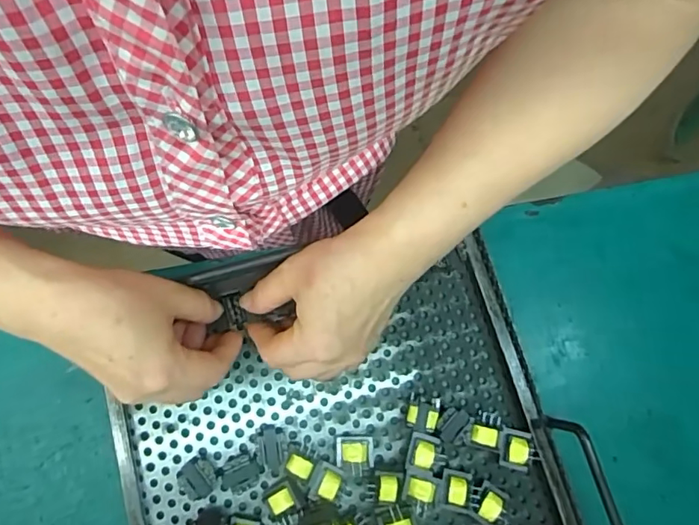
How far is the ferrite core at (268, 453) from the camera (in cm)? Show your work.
Edge pixels: (268, 425), (274, 476)
True size ≈ 3.4 cm
Apparent size = √((274 − 268)² + (476 − 425)²) = 51 px
Focal length ≈ 520 px
Distance = focal length × true size ÷ apparent size = 520 × 3.4 ÷ 51 = 34.7 cm
